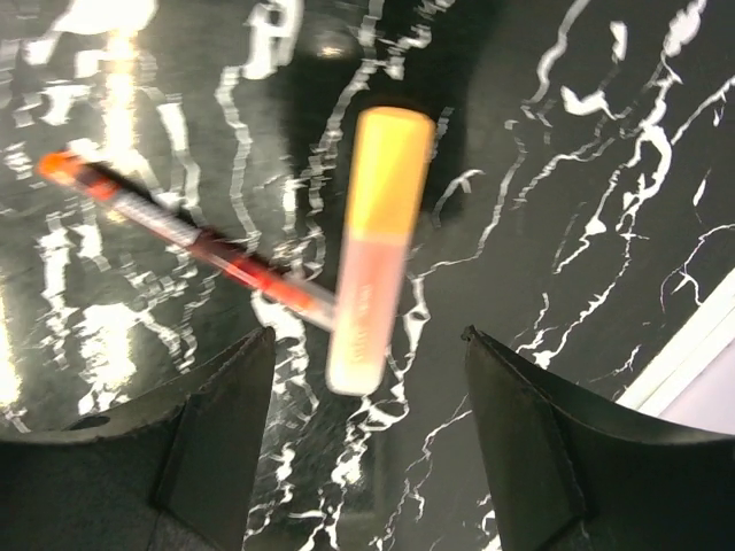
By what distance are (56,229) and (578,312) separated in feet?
0.75

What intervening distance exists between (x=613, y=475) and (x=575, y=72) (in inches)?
5.51

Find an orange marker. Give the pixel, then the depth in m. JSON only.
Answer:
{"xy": [373, 254], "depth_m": 0.165}

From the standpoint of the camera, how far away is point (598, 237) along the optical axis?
18.4cm

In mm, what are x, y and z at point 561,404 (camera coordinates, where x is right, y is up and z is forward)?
(35, -23, 84)

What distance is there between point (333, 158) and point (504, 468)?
4.69 inches

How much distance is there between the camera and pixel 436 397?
0.23 meters

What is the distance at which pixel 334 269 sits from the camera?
0.19 metres

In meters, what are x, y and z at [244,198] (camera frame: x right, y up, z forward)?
(-0.050, 0.032, 0.177)

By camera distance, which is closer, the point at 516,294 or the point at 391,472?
the point at 516,294

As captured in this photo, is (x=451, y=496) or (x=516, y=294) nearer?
(x=516, y=294)

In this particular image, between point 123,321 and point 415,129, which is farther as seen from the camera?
point 123,321

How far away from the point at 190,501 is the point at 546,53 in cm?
16.2

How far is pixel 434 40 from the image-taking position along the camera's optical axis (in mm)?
147

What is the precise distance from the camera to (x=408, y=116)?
0.482 ft

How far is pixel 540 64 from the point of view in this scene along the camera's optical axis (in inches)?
5.93

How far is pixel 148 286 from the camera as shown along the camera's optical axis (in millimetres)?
200

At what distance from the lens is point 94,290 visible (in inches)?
7.96
